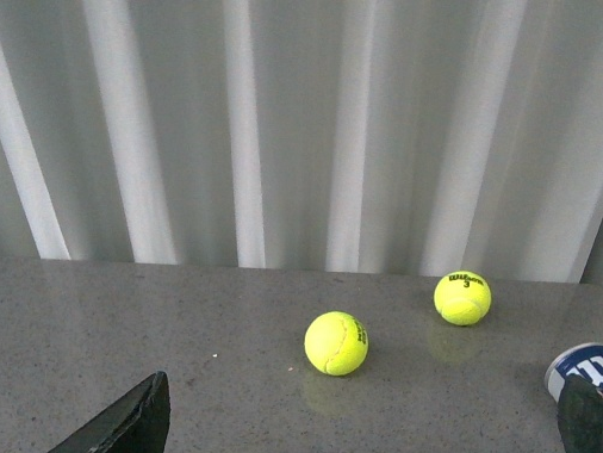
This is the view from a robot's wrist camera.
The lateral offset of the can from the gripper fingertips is 0.232 m right.
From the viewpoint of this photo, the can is 0.405 m away.
